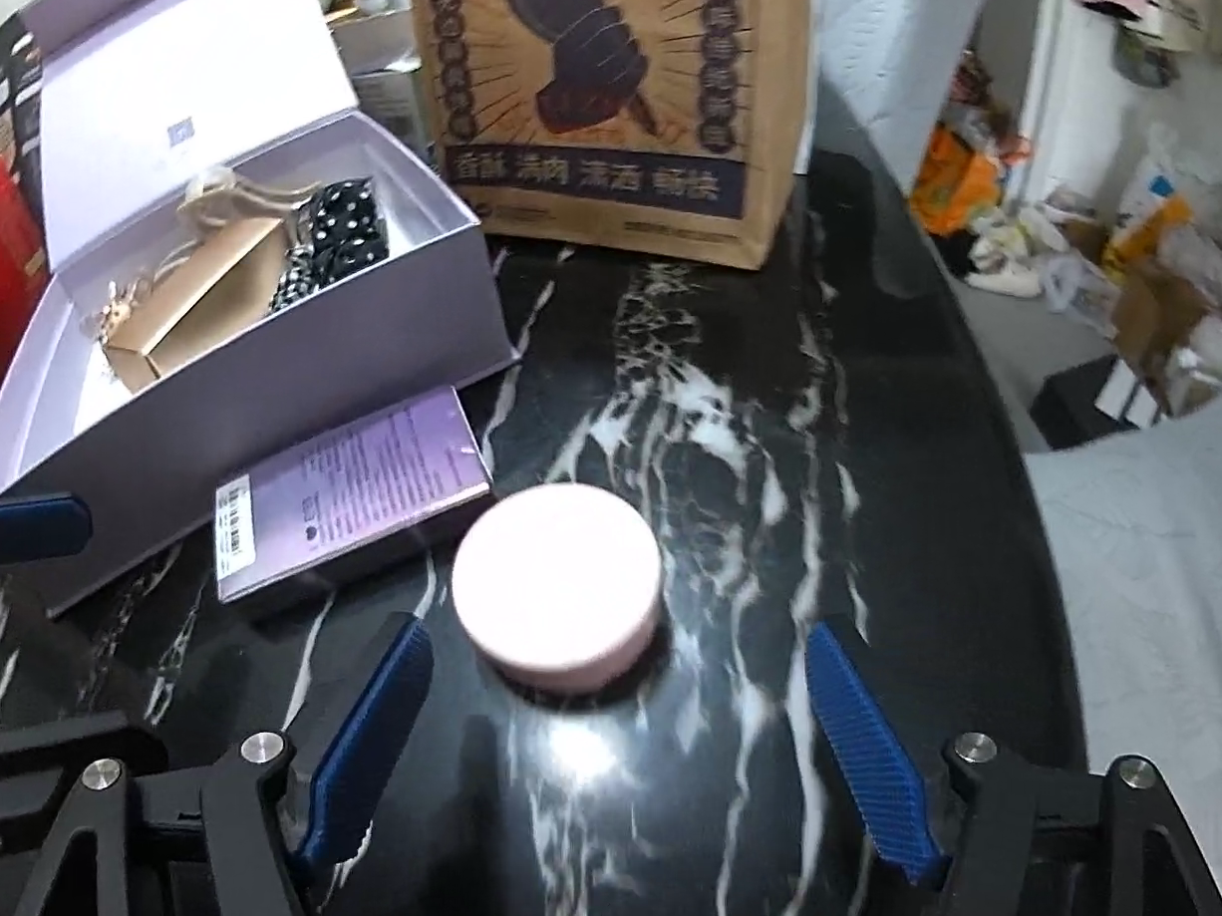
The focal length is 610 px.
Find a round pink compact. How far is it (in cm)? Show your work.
Position in the image: (558, 587)
Endpoints: (494, 666), (629, 504)
Apparent size = √((629 − 494)² + (666 − 504)²) = 211 px
True size ≈ 5.0 cm
Distance from the camera = focal length × true size / apparent size = 610 × 5.0 / 211 = 14.5 cm
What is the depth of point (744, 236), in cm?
23.6
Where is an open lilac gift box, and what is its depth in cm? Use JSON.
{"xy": [314, 361], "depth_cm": 17.5}
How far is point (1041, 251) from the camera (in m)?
1.408
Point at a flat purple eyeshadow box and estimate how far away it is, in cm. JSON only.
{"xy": [349, 490], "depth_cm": 16.9}
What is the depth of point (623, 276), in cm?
25.3
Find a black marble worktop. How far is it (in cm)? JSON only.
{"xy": [733, 391], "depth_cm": 20.4}
